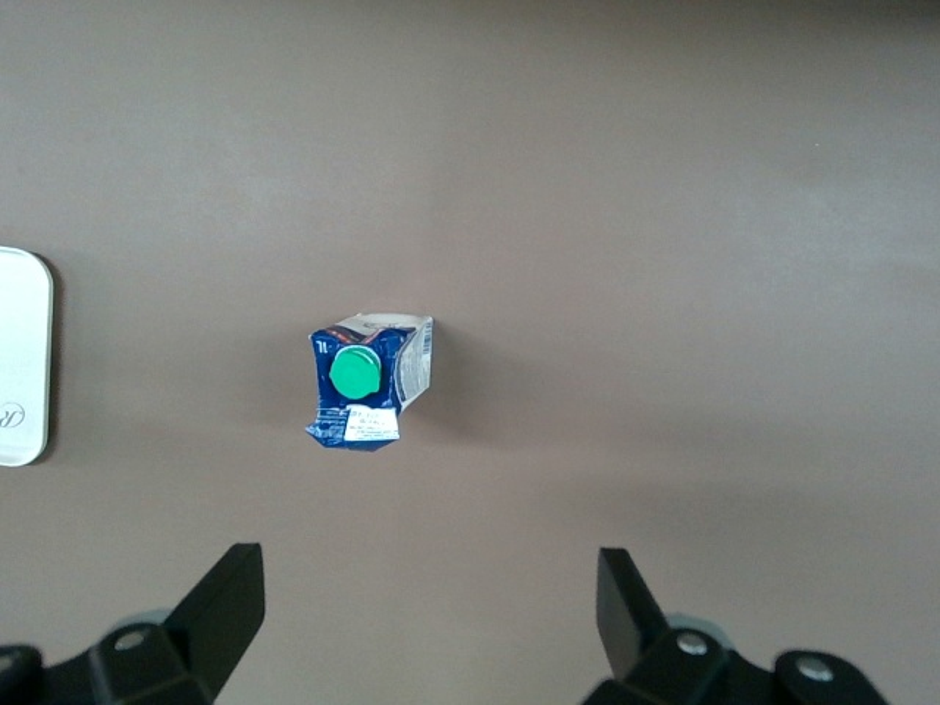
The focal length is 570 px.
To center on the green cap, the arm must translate left.
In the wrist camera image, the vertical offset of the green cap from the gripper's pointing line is 3.0 centimetres up.
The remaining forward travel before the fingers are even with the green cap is 19.8 centimetres.
